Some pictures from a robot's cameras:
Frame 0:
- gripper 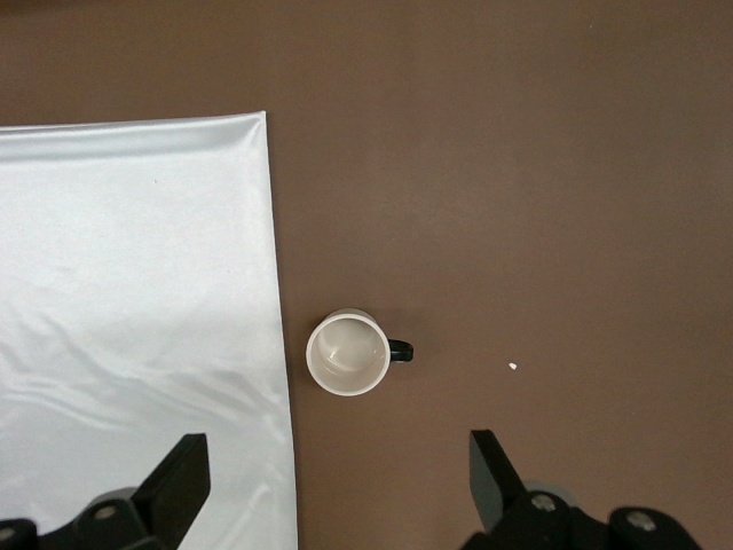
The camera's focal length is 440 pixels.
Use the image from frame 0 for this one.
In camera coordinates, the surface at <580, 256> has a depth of 23.3 inches.
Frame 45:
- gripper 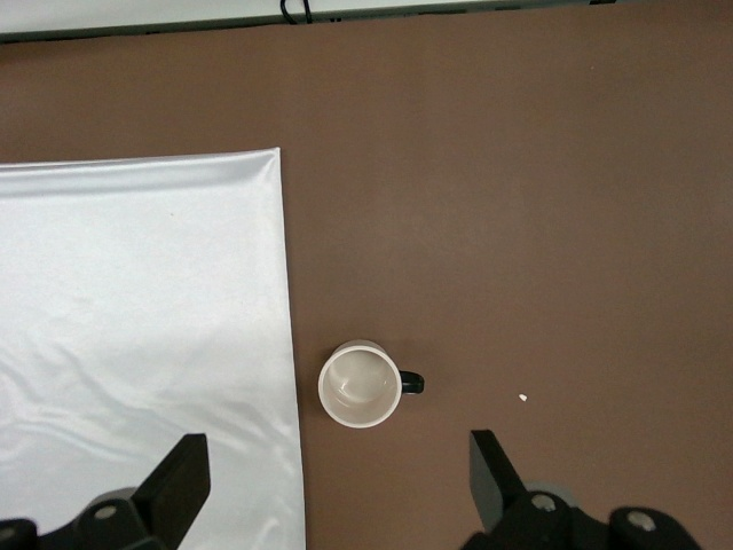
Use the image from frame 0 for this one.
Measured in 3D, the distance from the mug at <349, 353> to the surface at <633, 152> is 18.3 inches.
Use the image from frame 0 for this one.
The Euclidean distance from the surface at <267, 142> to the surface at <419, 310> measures 11.7 inches.
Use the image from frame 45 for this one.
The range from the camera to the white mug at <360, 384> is 23.3 inches.
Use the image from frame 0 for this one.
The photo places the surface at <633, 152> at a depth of 23.0 inches.
